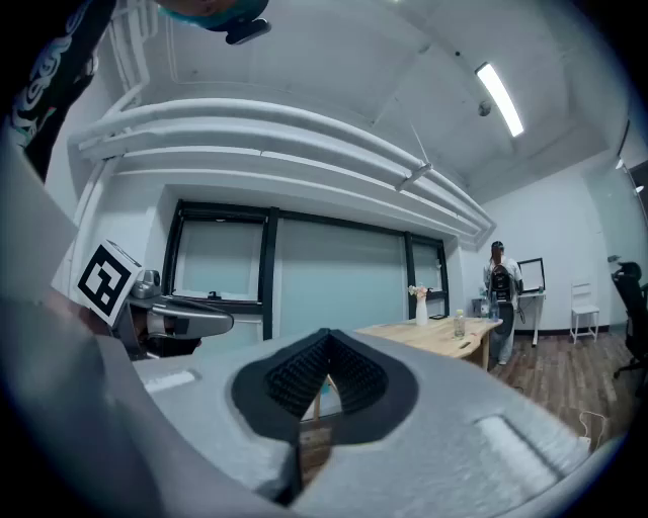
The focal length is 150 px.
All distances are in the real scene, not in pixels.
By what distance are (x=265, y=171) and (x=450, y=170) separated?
3.300 meters

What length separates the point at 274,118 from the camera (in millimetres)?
707

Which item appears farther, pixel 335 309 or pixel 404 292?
pixel 404 292

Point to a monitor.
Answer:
(533,274)

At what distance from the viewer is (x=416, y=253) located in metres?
2.044

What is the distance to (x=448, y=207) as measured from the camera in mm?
1642

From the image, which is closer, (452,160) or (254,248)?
(254,248)

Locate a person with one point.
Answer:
(498, 288)

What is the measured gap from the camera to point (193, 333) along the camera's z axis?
0.127 metres

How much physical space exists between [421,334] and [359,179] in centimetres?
134.5

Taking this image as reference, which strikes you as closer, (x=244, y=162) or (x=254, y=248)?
(x=244, y=162)

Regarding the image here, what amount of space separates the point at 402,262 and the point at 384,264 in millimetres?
329

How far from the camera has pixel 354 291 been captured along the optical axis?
1589mm

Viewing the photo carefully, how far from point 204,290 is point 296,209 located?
1120mm

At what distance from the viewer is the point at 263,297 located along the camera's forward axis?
1.174 metres

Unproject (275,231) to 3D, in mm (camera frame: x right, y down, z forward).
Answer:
(-460, -219, 1328)

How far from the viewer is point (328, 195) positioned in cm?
130.0

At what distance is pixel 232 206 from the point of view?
1244mm

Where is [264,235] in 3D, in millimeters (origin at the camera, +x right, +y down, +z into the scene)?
(-553, -180, 1296)
